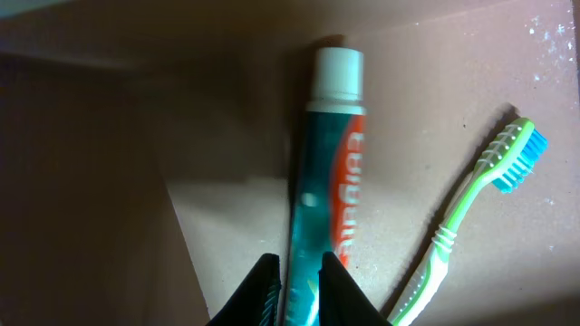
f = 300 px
Q1. You're trying to reach the green toothbrush. Move left or right? Answer in a sentence.
A1. Pretty sure it's right.

Q2. How far left or right, up or down, and forward or back must the fingertips move to reach the toothpaste tube (millimeters)? Reply in plain English.
A2. Looks like 14 millimetres to the right, 21 millimetres up and 23 millimetres forward.

Q3. How far away along the pointing direction is the green toothbrush from the gripper fingertips (millimeters)? Tell me briefly.
A3. Approx. 42 millimetres.

